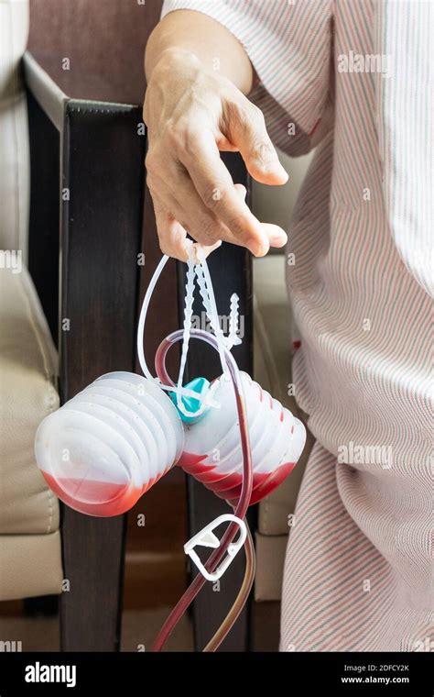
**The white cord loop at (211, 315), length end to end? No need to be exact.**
151 millimetres

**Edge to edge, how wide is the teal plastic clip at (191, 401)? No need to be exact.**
36 millimetres

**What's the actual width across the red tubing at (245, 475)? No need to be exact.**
7 millimetres

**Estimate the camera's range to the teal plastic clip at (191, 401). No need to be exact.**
1066 millimetres

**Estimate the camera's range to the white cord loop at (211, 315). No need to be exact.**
1056 millimetres

